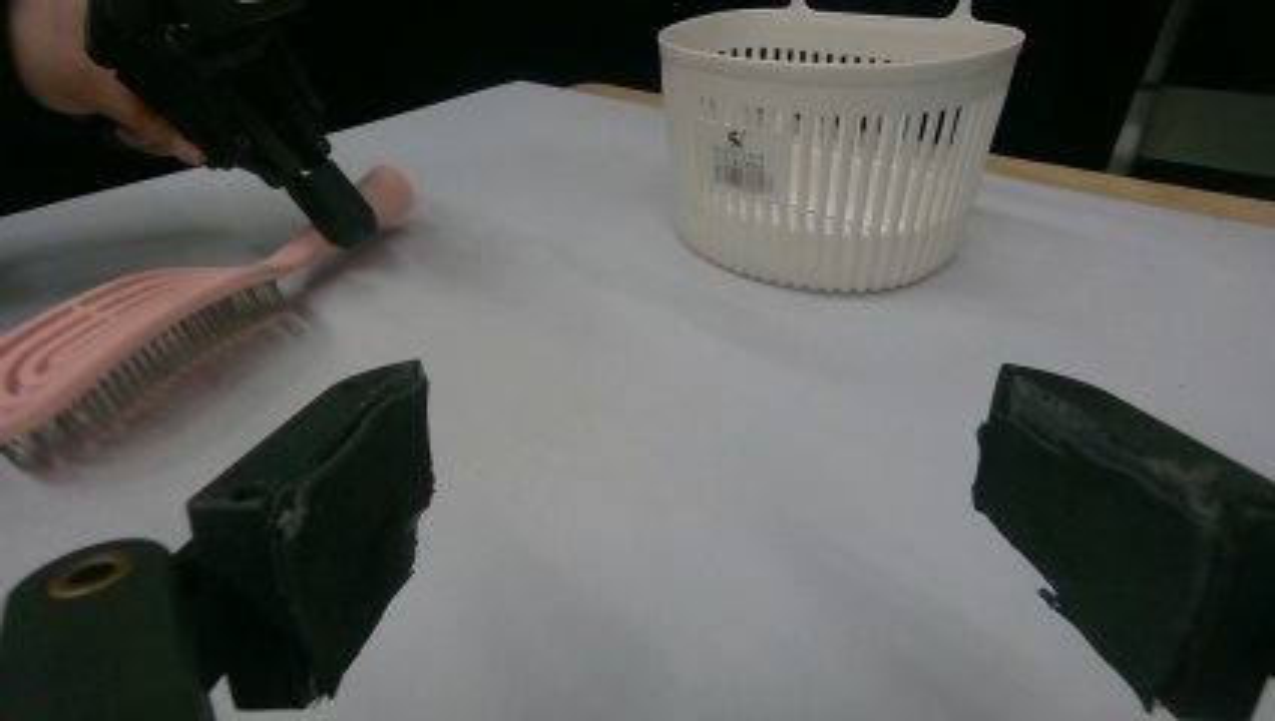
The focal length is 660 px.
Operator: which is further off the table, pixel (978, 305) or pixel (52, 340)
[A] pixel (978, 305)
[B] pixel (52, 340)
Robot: B
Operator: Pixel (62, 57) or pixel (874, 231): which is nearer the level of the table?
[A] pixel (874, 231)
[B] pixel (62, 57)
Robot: A
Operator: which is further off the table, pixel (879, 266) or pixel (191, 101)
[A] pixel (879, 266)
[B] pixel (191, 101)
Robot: B
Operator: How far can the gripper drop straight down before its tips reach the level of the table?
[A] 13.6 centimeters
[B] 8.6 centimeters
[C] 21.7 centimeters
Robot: B
